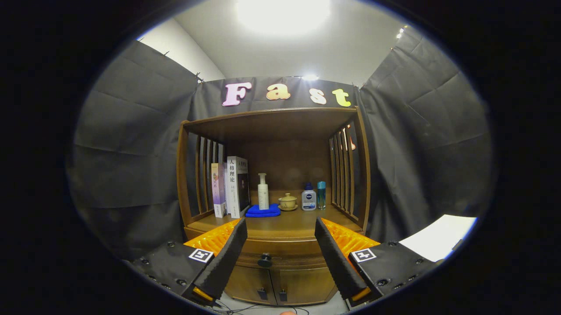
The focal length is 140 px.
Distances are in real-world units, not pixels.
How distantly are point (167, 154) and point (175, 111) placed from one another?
1.489 feet

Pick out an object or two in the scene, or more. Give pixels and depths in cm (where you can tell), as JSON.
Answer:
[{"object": "white pump bottle", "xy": [263, 192], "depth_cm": 58.2}, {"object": "brown wooden cabinet", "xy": [271, 280]}, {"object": "blue cloth", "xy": [258, 213], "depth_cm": 51.4}, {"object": "dark round knob", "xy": [264, 260], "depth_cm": 29.3}, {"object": "countertop stand books", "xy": [231, 189], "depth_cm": 49.3}, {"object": "small lidded cup", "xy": [287, 201], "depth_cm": 57.6}]

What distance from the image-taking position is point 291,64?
7.142 ft

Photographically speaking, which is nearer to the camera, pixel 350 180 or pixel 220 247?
pixel 220 247

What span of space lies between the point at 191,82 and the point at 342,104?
172.0cm

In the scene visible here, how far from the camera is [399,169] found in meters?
0.80

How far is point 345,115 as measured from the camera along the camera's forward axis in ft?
1.27

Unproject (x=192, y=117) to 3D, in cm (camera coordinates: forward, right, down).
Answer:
(110.6, -88.1, -50.6)

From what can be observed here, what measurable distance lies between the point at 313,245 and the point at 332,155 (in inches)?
18.28

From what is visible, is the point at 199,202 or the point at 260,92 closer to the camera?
the point at 199,202

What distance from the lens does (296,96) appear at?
1376 millimetres

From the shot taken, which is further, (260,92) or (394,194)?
(260,92)

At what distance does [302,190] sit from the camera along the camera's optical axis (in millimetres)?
672

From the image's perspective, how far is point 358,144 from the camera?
0.35 m

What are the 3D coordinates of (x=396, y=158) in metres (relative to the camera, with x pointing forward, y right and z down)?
(0.836, 0.841, -0.042)

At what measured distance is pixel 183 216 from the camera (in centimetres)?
34.1

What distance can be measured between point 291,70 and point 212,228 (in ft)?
9.93

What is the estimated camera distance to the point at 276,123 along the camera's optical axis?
1.498ft
